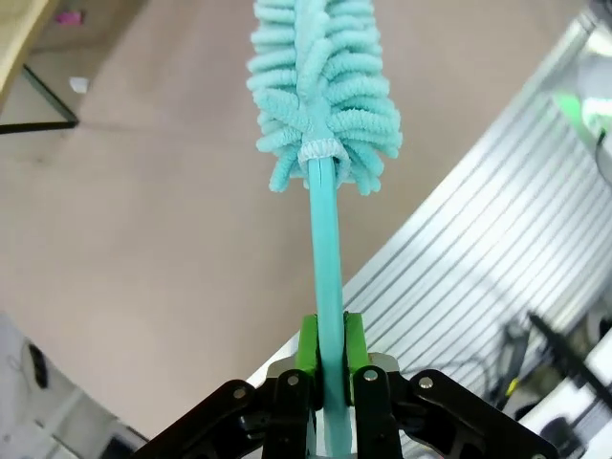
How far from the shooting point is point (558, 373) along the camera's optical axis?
53.3 cm

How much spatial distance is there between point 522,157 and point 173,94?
1.747 ft

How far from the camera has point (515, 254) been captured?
1.775 feet

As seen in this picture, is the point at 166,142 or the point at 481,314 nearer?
the point at 166,142

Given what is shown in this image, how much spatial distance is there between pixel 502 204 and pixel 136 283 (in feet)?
1.883

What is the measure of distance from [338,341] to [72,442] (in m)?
2.699

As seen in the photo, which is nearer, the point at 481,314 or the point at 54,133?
the point at 54,133

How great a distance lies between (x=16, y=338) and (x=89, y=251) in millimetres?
1966

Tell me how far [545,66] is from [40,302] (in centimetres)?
93.5

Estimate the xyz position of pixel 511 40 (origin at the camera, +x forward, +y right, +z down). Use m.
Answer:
(0.322, 0.243, -0.235)

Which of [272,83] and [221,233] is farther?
[221,233]

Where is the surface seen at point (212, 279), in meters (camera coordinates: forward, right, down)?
(0.413, -0.119, 0.054)

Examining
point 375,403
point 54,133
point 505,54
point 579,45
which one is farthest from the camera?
point 579,45

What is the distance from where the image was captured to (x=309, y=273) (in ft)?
1.337

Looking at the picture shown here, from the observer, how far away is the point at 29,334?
0.458 metres

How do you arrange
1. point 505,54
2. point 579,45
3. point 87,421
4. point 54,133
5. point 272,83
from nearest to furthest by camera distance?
point 272,83 < point 505,54 < point 54,133 < point 579,45 < point 87,421

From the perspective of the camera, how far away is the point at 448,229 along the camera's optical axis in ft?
1.756

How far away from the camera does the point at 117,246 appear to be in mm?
406

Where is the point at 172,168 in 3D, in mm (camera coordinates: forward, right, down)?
(377, -159, -77)

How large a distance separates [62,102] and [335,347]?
1.514ft

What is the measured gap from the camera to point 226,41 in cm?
33.5

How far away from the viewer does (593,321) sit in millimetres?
550

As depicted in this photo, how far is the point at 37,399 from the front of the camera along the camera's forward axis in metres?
1.647
